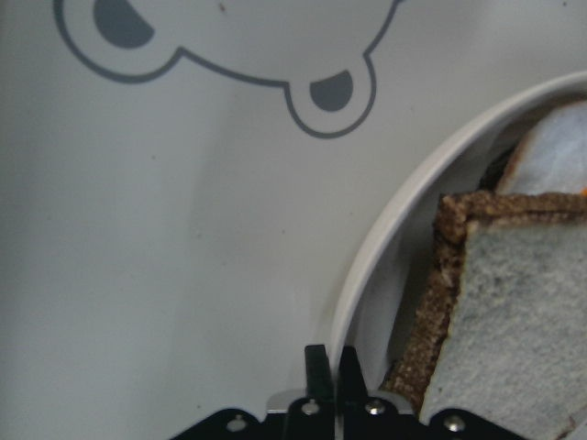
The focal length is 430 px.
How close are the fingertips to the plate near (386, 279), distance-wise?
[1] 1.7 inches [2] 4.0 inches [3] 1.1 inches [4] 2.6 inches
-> [1]
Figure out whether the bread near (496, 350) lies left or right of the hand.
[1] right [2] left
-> [1]
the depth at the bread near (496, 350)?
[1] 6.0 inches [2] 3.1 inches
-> [1]
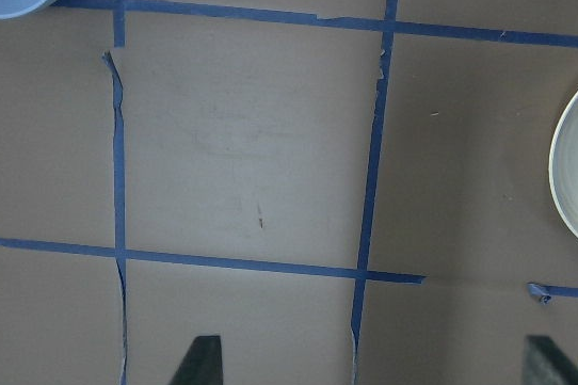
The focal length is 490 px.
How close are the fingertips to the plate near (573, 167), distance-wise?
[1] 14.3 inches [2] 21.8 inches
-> [1]
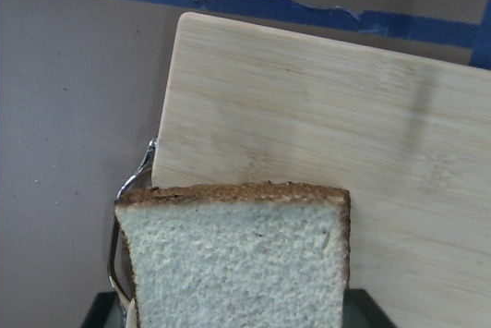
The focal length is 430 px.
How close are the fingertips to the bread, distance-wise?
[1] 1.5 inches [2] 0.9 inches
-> [1]
